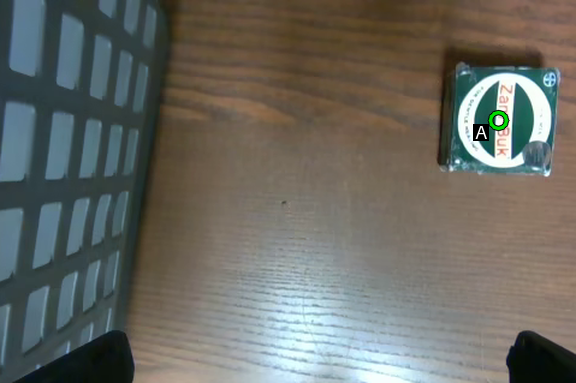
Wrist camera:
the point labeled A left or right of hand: right
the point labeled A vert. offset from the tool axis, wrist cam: 22 millimetres up
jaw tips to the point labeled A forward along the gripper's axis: 164 millimetres
